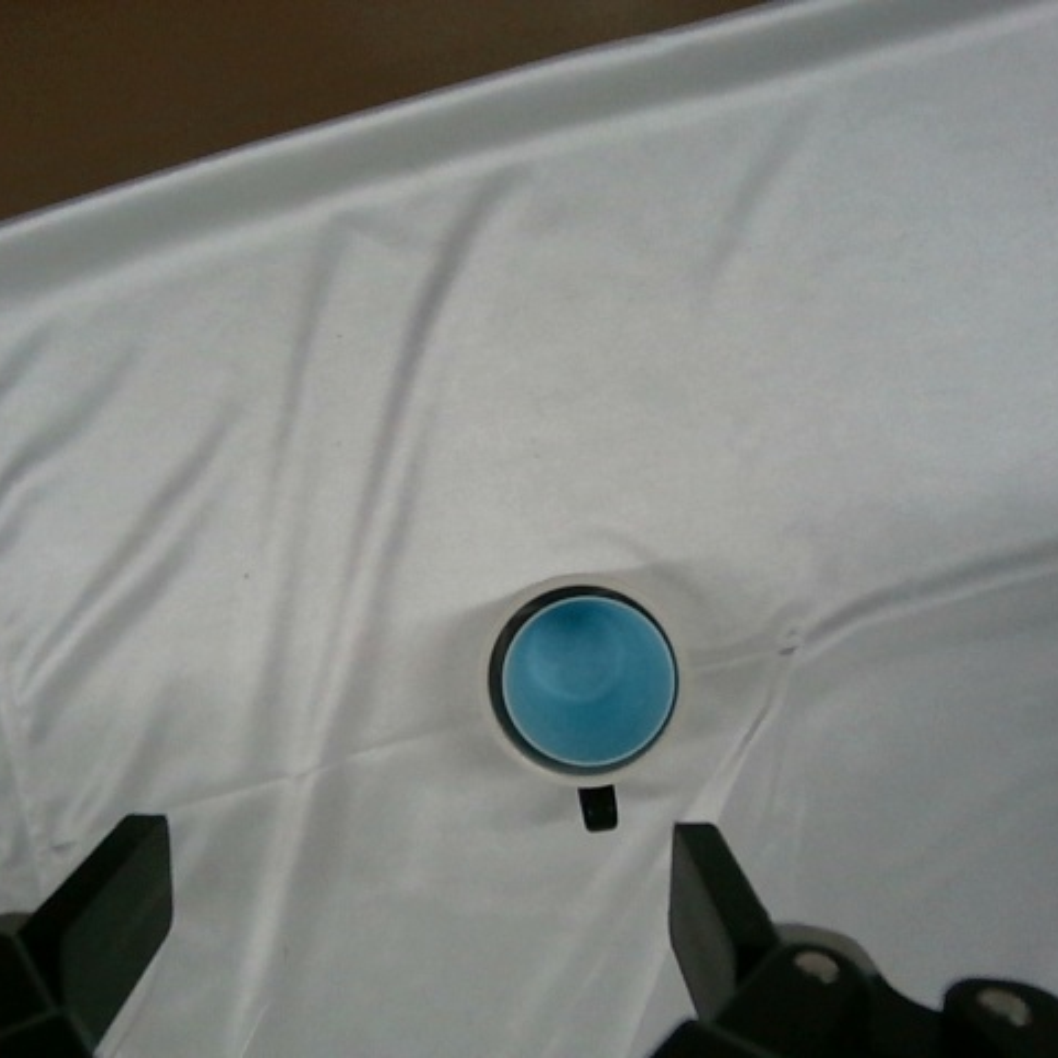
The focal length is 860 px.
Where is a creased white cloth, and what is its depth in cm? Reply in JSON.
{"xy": [765, 318], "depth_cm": 45.9}
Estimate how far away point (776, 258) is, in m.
0.458
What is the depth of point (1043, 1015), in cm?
9.3
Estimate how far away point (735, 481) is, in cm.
46.1
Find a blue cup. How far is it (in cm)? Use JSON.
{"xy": [585, 673], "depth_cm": 39.3}
